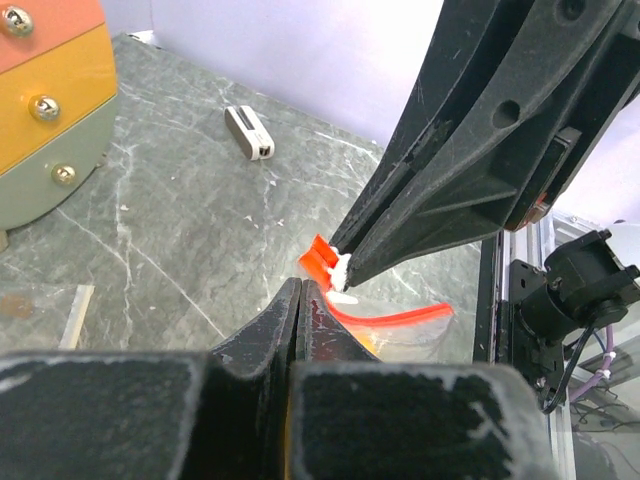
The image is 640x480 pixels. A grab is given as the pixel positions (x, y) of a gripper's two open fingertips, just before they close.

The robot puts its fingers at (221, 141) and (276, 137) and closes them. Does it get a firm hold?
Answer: Yes

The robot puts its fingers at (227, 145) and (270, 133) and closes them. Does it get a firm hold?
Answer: Yes

